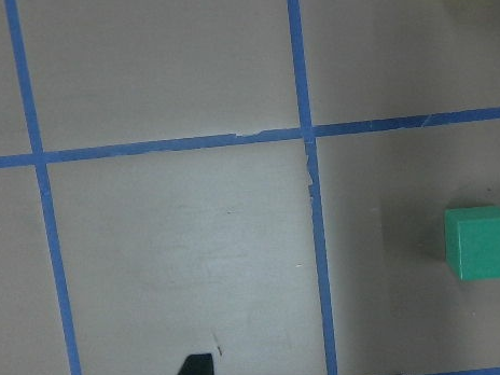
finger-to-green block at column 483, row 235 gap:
26.2cm
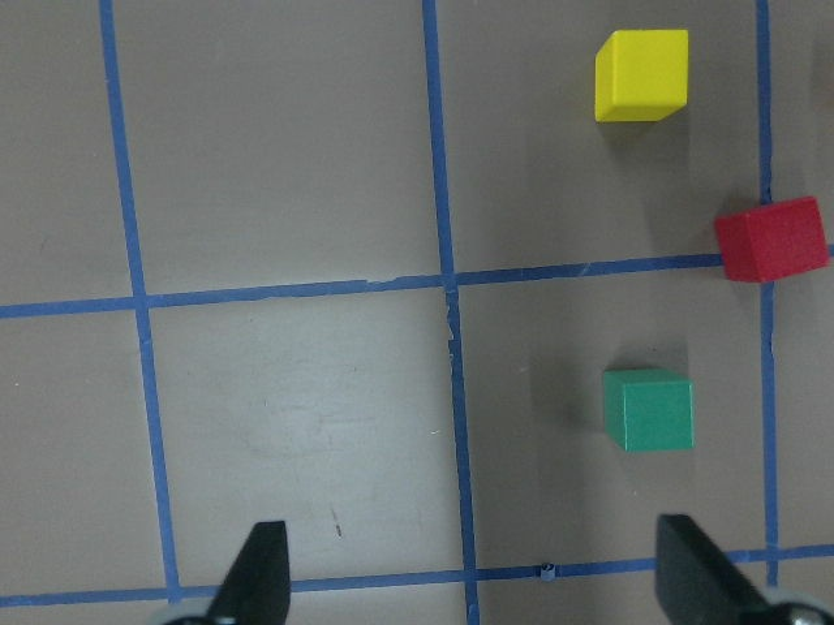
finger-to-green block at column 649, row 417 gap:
29.9cm
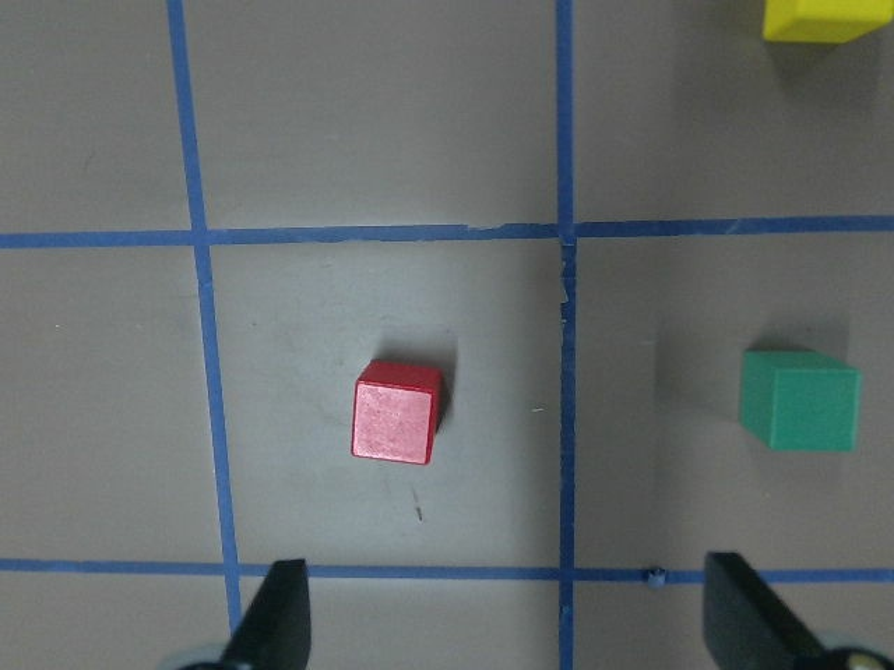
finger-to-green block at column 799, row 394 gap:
28.6cm
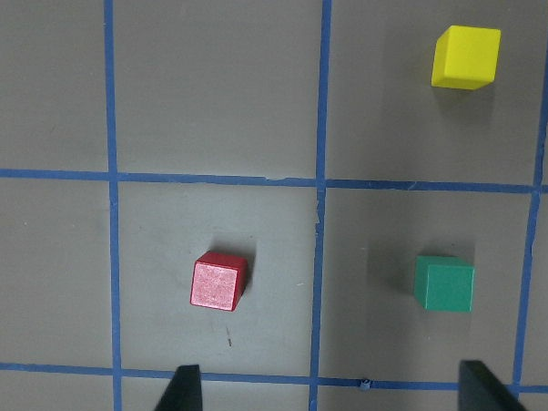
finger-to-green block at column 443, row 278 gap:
31.3cm
